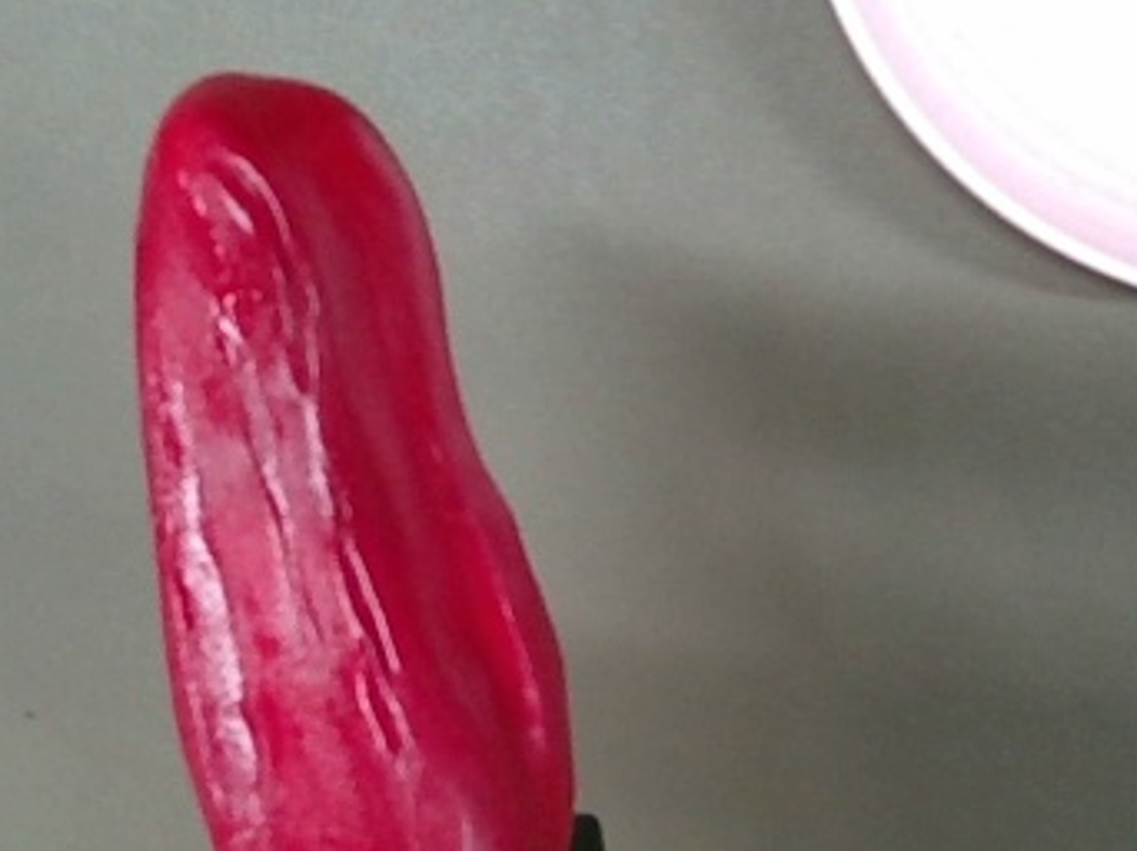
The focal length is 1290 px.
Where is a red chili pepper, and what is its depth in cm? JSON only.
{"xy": [364, 649], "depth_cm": 11.0}
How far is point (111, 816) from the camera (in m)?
0.326
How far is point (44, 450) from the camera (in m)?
0.310
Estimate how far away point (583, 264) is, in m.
0.278
